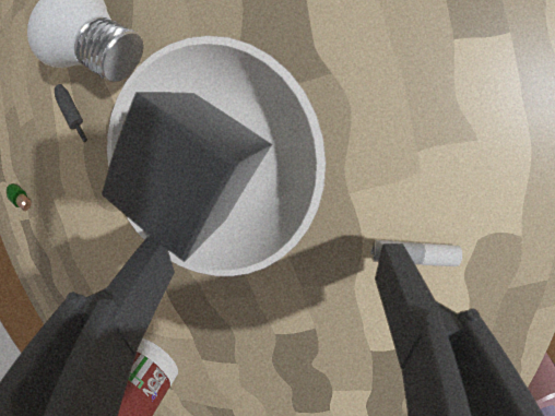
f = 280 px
### Quick check: how far is the bottle at (141, 396) from the battery at (424, 252)? Reply in plain English.
About 20.9 cm, straight-line.

### depth from camera for the battery at (424, 252)
Reply in plain English.
About 11.6 cm from the camera.

### Along the viewing direction, how far away is the bowl at (264, 113)? Reply in plain English.
Maybe 11.5 cm.

### camera to the cube at (180, 167) distance pls
Reply in plain English.
The camera is 8.4 cm from the cube at (180, 167).

### Along the viewing direction, how far away is the bottle at (141, 396)? Reply in plain English.
About 16.0 cm from the camera.

### The bulb at (82, 34) from the bowl at (264, 113), distance? Reply in plain English.
I'd say 9.4 cm.

### From where this photo was taken, how far away is the bulb at (82, 34)? Reply in plain English.
It's roughly 8.9 cm from the lens.

